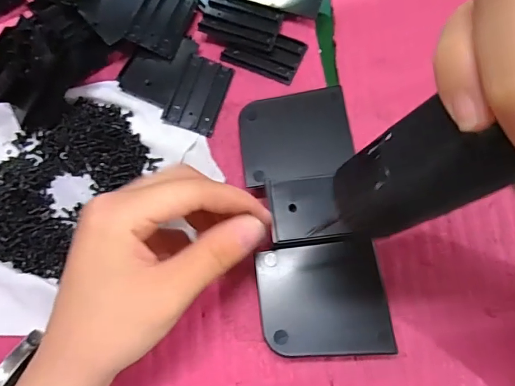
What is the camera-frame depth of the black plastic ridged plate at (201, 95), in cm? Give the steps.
Edges: (210, 60), (185, 129)
Physical size across the view: about 5.0 cm
Size in the image = sqrt((210 - 185)^2 + (129 - 60)^2) = 73 px
Focal length: about 430 px
Depth = focal length * physical size / size in the image = 430 * 5.0 / 73 = 29.5 cm
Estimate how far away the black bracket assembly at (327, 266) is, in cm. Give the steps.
Edges: (280, 96), (332, 354)
Physical size across the view: about 15.5 cm
Size in the image = sqrt((332 - 280)^2 + (354 - 96)^2) = 263 px
Depth = focal length * physical size / size in the image = 430 * 15.5 / 263 = 25.3 cm
